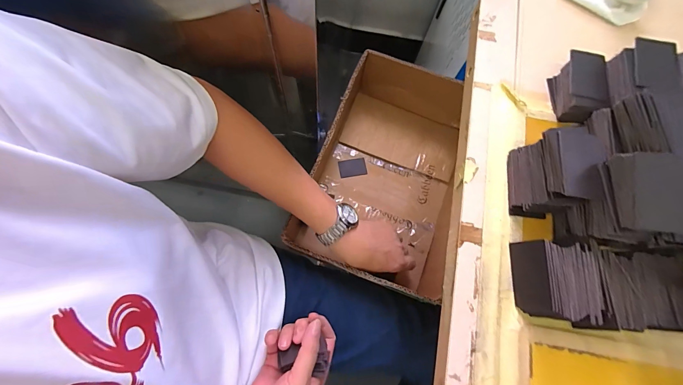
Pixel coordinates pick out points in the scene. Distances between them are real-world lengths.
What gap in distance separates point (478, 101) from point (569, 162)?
11.1 centimetres

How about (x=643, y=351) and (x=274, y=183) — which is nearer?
(x=643, y=351)

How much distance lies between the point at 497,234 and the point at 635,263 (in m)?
0.103

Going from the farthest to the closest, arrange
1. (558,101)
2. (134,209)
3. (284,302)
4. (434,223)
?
(434,223) → (284,302) → (558,101) → (134,209)

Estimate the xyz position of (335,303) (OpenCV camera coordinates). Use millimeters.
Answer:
(-8, 171, 477)

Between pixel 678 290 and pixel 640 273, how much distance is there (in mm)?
30

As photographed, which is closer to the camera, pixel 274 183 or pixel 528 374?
pixel 528 374

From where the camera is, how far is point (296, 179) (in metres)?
0.418

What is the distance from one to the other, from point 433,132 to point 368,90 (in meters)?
0.159

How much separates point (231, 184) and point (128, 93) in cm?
83.9

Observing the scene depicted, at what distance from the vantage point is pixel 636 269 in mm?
251

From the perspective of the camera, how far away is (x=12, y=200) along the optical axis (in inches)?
6.32

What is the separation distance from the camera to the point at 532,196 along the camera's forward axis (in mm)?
270

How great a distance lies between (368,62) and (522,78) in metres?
0.296

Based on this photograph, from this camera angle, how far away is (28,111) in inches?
6.38

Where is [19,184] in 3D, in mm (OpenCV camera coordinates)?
(-168, -4, 162)

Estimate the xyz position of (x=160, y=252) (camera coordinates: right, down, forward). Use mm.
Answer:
(-155, 51, 266)

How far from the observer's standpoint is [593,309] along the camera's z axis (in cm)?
24.0

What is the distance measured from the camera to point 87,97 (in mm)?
200

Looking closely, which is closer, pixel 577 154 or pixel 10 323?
pixel 10 323

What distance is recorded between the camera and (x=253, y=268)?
0.448 m

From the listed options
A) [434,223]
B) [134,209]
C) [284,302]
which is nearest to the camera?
[134,209]

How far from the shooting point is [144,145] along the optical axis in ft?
0.796
